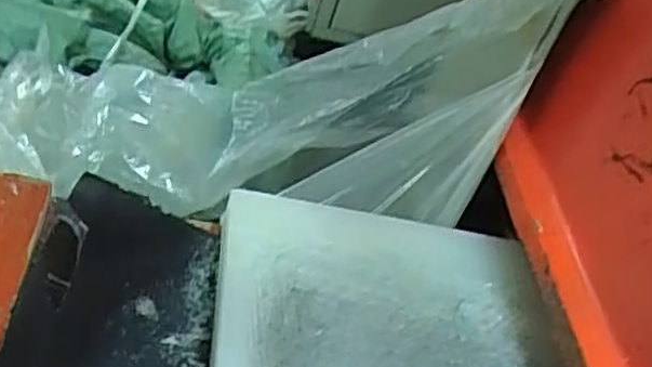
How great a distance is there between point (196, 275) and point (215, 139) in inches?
10.09

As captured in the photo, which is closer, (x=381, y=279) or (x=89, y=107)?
(x=381, y=279)

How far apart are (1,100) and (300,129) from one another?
27.4 cm

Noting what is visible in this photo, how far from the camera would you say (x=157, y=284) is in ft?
1.707

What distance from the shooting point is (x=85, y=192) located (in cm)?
49.6

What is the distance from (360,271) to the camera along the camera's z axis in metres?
0.541

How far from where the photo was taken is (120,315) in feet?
1.621

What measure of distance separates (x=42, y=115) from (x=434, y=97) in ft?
1.284

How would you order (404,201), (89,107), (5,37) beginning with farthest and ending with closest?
(5,37)
(89,107)
(404,201)

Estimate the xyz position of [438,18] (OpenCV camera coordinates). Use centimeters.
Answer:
(8.7, -12.8, 59.1)

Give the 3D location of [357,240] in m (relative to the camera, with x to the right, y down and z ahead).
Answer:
(0.024, 0.044, 0.566)

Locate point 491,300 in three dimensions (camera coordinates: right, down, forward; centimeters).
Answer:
(12.5, 8.9, 56.3)

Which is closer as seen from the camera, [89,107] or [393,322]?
[393,322]

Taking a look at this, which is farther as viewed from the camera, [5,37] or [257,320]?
[5,37]

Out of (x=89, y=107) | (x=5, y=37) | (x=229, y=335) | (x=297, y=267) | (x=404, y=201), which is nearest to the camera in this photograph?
(x=229, y=335)

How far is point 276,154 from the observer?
2.246 ft

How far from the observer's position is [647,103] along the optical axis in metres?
0.485

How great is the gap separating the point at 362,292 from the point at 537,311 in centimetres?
12.4

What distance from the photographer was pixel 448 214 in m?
0.632

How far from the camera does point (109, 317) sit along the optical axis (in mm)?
490

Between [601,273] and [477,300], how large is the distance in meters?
0.099

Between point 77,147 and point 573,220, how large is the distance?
17.30 inches

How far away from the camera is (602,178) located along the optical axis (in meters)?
0.513
